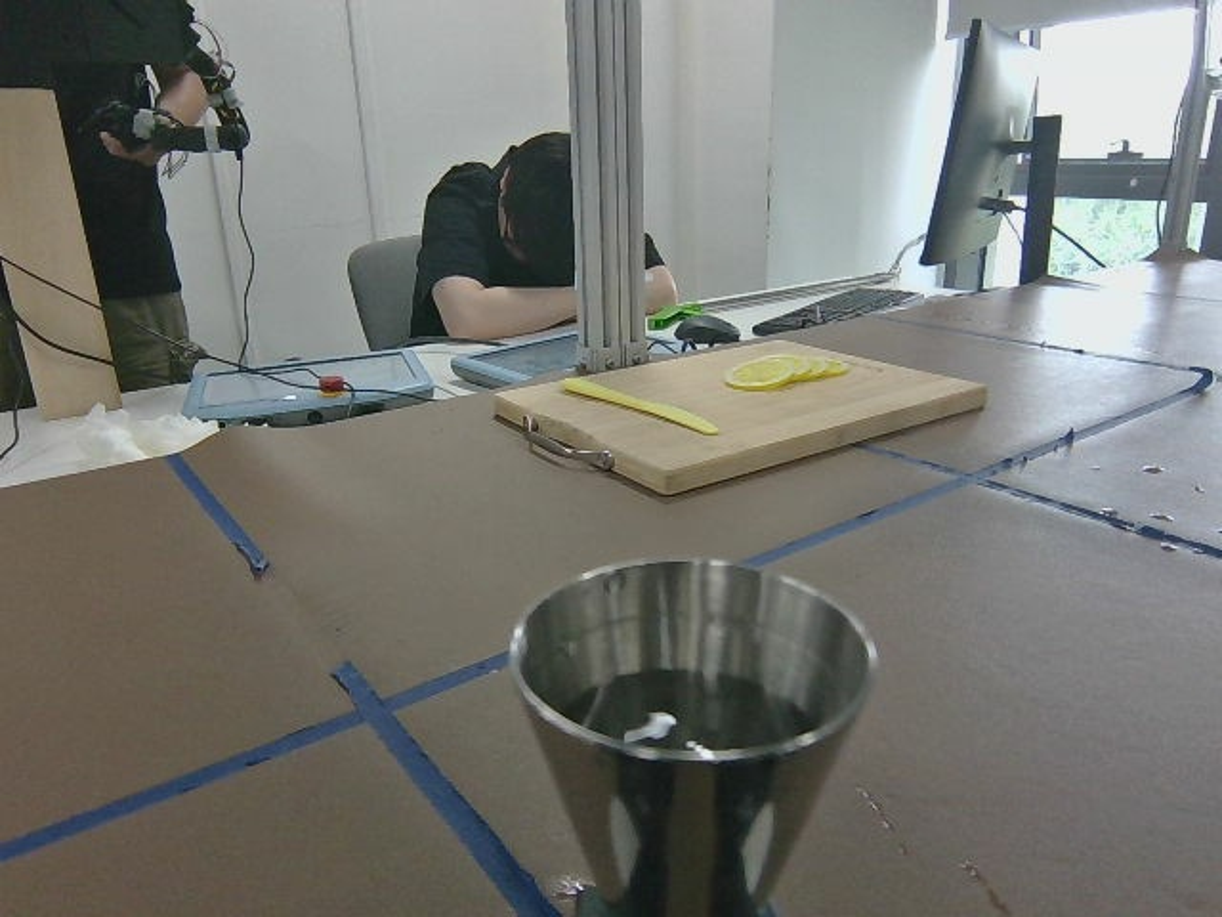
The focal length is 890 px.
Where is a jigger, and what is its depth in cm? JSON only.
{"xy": [694, 688], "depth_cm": 21.6}
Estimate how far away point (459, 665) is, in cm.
38.4
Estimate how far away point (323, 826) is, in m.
0.296
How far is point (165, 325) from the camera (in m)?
1.513
